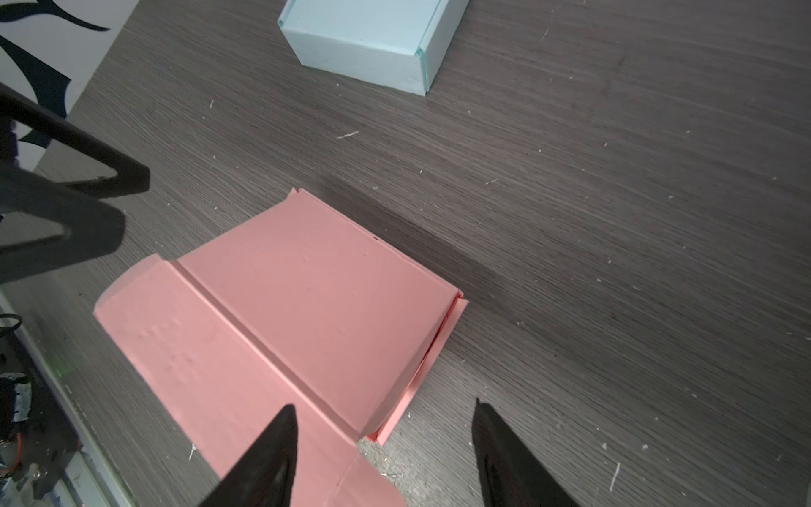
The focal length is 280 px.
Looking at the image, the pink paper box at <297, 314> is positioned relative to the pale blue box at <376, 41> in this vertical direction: down.
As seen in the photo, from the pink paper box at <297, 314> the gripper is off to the right.
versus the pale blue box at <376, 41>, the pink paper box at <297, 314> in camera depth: closer
